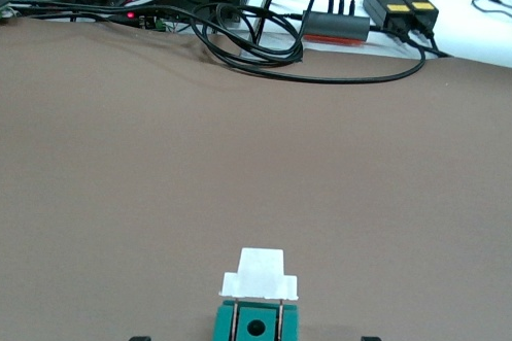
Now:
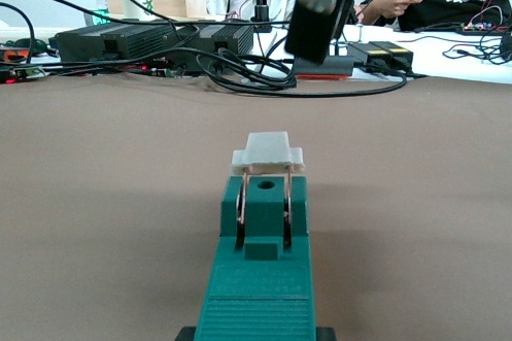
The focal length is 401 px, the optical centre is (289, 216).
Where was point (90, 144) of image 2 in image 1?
[72, 155]
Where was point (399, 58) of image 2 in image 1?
[421, 17]
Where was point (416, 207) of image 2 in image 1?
[410, 291]
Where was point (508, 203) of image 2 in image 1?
[502, 289]
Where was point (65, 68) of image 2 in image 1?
[38, 9]
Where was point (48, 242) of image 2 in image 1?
[35, 325]
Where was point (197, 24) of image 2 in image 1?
out of view
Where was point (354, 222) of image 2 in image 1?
[345, 311]
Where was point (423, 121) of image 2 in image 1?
[435, 137]
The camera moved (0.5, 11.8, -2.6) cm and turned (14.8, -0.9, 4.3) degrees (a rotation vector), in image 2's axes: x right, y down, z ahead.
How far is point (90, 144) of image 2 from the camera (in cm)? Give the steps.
Match in image 1: (72, 155)
Lens distortion: small
Without the rotation = (72, 155) rotated by (-14.8, 0.9, -4.3) degrees = (80, 275)
Shift in y = 275 - 144 = 131 px
Pixels from centre = 275 - 216 = 59 px
Depth = (focal length × move down - pixels from centre × move ahead) / shift = (401 × 11.8 - 59 × (-2.6)) / 131 = (4731.8 - (-153.4)) / 131 = 4885.2 / 131 = 37.3 cm
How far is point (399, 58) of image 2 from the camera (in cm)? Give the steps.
Match in image 1: (421, 17)
Lens distortion: small
Without the rotation = (421, 17) rotated by (-14.8, 0.9, -4.3) degrees = (406, 125)
Shift in y = 125 - 58 = 67 px
Pixels from centre = 125 - 216 = -91 px
Depth = (focal length × move down - pixels from centre × move ahead) / shift = (401 × 11.8 - (-91) × (-2.6)) / 67 = (4731.8 - 236.6) / 67 = 4495.2 / 67 = 67.1 cm
